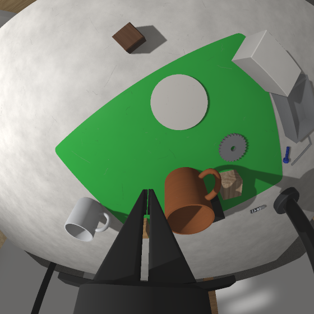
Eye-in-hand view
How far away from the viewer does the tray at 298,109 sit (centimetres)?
Roughly 21.5 cm.
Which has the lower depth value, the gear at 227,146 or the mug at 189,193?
The mug is closest.
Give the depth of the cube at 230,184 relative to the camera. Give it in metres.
The depth is 0.259 m.
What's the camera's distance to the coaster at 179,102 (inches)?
Depth: 9.1 in.
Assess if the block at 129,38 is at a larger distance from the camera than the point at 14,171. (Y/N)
N
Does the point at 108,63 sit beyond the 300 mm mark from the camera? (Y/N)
N
